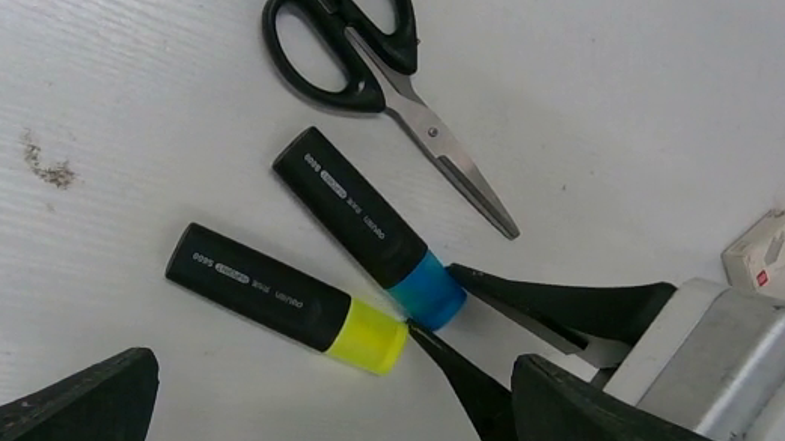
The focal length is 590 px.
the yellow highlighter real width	2.6 centimeters
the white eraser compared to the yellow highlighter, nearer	the yellow highlighter
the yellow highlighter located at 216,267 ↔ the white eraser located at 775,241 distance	34.1 centimeters
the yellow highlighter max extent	10.4 centimeters
